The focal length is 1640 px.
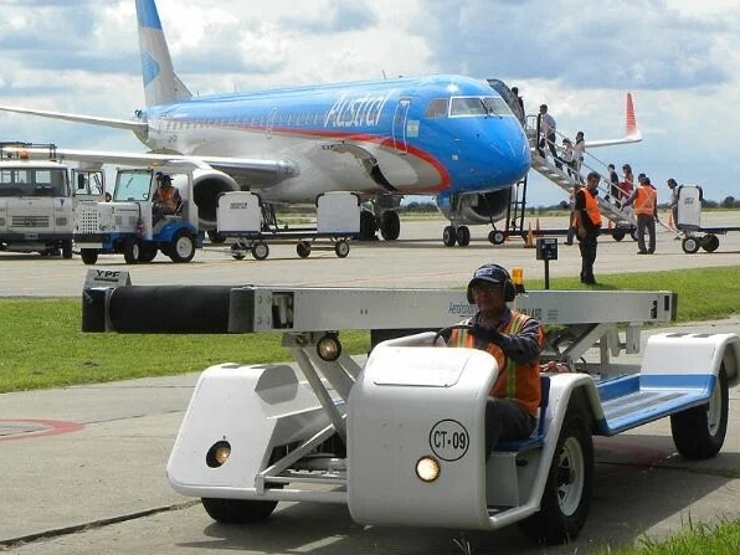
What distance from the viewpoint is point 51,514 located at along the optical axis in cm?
857

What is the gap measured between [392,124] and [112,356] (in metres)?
23.9

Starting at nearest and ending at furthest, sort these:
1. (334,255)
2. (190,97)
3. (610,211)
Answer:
1. (334,255)
2. (610,211)
3. (190,97)

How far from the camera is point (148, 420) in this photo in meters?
12.6

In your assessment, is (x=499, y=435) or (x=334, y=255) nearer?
(x=499, y=435)

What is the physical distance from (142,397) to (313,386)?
638 centimetres

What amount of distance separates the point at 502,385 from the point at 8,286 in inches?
792

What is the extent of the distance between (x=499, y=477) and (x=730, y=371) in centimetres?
385

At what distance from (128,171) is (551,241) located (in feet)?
68.1

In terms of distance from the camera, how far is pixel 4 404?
45.8 ft

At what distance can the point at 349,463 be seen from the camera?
7.23 meters

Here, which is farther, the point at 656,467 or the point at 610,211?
the point at 610,211

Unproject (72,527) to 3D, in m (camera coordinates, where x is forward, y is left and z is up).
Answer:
(8.27, 1.50, -1.26)

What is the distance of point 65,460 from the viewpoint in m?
10.5

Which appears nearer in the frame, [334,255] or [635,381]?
[635,381]

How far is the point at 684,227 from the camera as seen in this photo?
1507 inches

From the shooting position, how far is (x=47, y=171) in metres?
38.6

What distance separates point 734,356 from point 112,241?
25128 millimetres

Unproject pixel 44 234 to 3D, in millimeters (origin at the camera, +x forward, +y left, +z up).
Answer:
(37697, 7502, 1000)

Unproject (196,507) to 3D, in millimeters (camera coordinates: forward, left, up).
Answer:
(8935, 945, -1254)

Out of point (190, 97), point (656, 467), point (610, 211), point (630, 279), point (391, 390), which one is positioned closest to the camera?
point (391, 390)

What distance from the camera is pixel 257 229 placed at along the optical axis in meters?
35.5

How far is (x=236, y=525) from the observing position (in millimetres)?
8410
